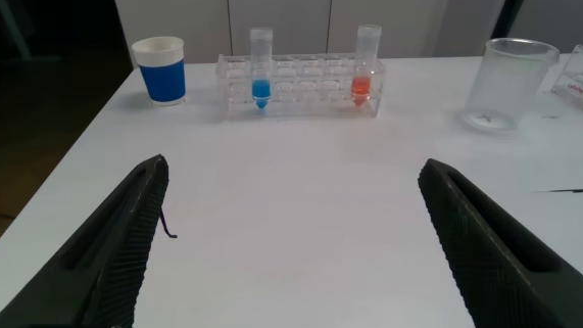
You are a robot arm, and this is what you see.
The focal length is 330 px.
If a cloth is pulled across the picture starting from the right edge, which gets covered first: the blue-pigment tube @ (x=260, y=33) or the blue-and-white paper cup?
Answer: The blue-pigment tube
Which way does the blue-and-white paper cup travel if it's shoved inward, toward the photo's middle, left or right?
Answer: Right
